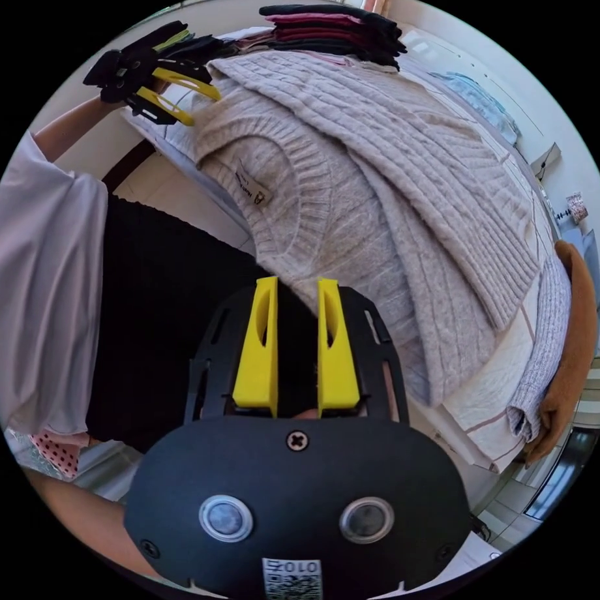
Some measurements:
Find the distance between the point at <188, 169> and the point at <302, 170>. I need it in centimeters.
Roughly 25.1 centimeters
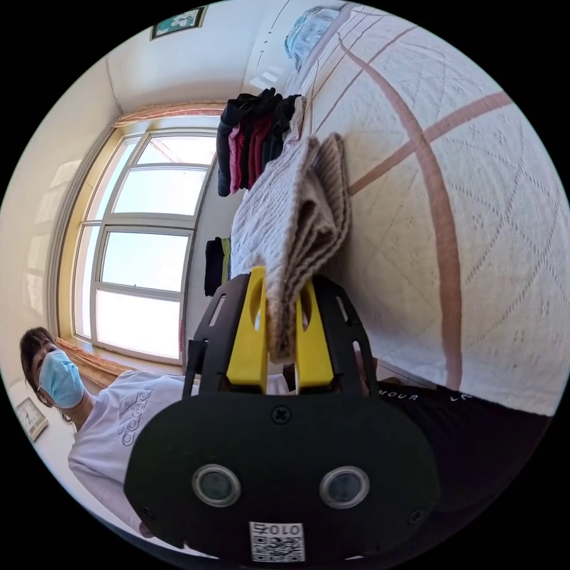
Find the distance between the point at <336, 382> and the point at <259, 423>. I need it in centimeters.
Roughly 3.5 centimeters
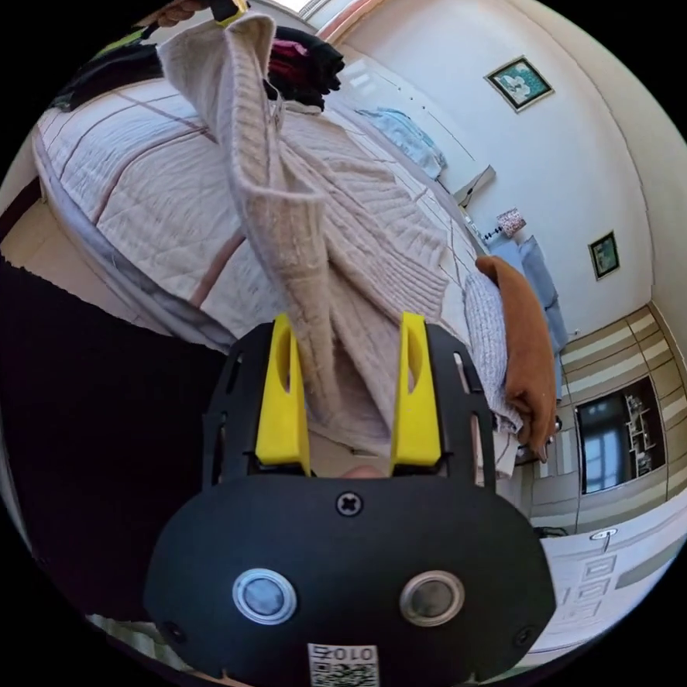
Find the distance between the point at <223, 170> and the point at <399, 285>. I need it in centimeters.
Roughly 23.4 centimeters
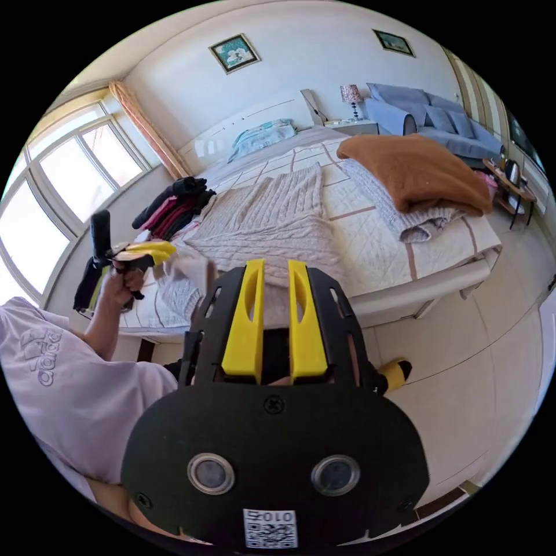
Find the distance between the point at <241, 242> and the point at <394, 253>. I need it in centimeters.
Roughly 35.7 centimeters
